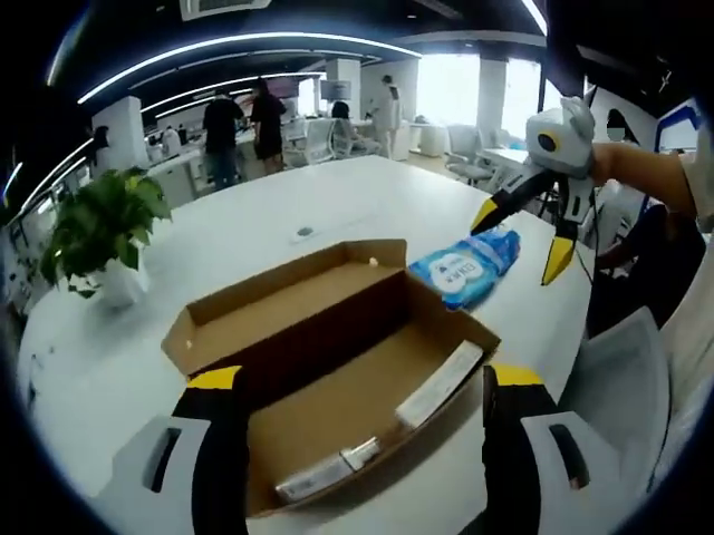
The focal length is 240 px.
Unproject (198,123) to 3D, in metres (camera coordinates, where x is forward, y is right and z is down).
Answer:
(3.630, -3.846, -3.268)

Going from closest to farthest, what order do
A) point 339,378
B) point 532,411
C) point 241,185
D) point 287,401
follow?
point 532,411 < point 287,401 < point 339,378 < point 241,185

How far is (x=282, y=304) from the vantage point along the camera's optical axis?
0.969ft

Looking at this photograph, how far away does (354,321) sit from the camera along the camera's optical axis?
0.282 m

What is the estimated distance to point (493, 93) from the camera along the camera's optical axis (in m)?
3.172

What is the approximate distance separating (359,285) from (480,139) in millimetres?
3279

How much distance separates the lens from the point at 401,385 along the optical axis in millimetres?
260

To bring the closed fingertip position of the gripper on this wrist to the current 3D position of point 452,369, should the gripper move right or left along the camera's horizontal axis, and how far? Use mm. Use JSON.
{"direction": "right", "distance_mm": 91}

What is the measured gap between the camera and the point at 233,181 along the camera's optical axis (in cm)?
233.1

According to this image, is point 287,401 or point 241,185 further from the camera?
point 241,185

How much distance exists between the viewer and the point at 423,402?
0.609 ft

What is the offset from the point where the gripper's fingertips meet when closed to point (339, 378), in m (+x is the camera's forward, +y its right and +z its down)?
(0.142, -0.029, 0.089)

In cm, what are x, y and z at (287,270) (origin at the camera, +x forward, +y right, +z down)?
(36.8, -12.7, 0.8)

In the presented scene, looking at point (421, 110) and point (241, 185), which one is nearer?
point (241, 185)

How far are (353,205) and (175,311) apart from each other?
0.529 metres

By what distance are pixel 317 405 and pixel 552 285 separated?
1.665ft

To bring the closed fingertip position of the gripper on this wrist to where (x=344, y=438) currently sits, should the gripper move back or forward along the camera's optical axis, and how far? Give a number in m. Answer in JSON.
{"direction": "forward", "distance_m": 0.080}

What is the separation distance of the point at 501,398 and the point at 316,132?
2.778 metres

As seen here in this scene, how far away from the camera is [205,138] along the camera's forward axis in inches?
71.56

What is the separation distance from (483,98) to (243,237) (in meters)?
5.082

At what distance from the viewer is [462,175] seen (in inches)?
95.11

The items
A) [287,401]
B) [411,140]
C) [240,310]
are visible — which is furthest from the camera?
[411,140]

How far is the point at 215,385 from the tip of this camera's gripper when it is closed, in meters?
0.078

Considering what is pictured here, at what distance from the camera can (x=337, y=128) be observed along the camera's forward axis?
2.531 m

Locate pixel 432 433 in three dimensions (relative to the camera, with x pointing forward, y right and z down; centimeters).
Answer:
(20.8, 7.5, 18.9)

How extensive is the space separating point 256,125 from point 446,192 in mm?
2325

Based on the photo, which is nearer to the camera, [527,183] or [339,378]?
[527,183]
